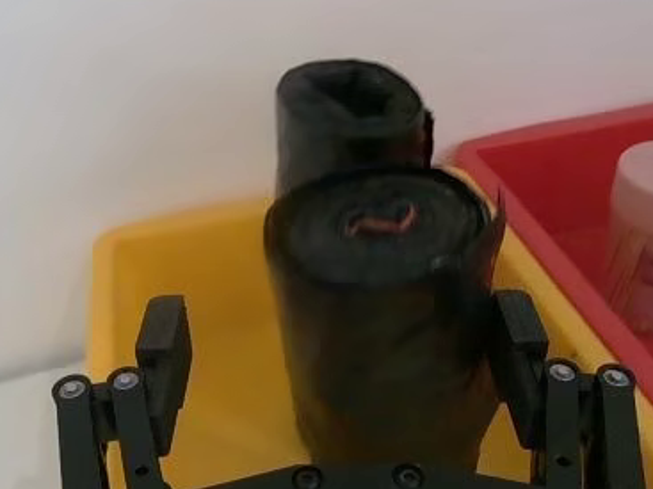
At what distance from the camera does the spot at pixel <31, 20> appear, in centimeters? A rough figure will do.
26 cm

What's the camera depth reading for the garbage bag seen at <376, 292>, in centimeters? A rough figure will do.
13 cm

How far away does the spot at pixel <161, 397> sit from the point where this was shot, in centimeters? A rough figure will do.
15 cm

The spot at pixel <438, 324> further away than the spot at pixel <79, 123>? (Y/N)
N

How much distance lies between the garbage bag seen at <376, 292> and the spot at pixel <438, 324>, point to point, in centimeters? A rough figure will do.
2 cm

Is the separation between the spot at pixel <246, 372> and the camera under 23 cm? (Y/N)
N

What distance is the spot at pixel <346, 246> from the camera at, in centimeters? A rough figure will do.
14 cm

Work out how far the spot at pixel <171, 152> is from the camera's viewpoint. Measure in centimeters. A rough figure will do.
31 cm

